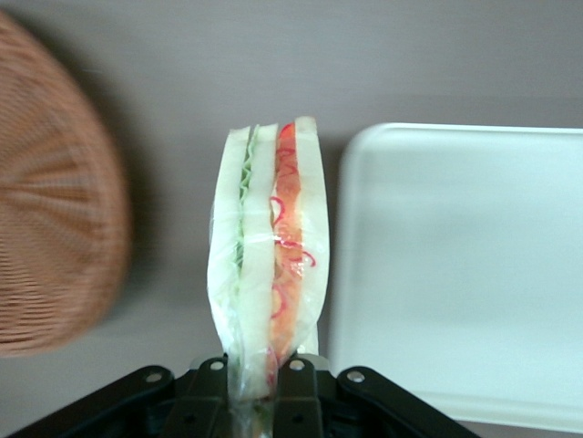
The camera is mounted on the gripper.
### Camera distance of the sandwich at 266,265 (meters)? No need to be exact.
About 0.13 meters

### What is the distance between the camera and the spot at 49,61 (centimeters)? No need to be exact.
About 22 centimeters

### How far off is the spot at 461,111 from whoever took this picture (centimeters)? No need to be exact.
About 25 centimeters

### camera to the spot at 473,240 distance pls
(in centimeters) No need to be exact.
About 28 centimeters

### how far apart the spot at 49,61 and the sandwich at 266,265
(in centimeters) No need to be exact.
About 21 centimeters

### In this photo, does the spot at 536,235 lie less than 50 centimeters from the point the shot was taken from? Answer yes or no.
Yes

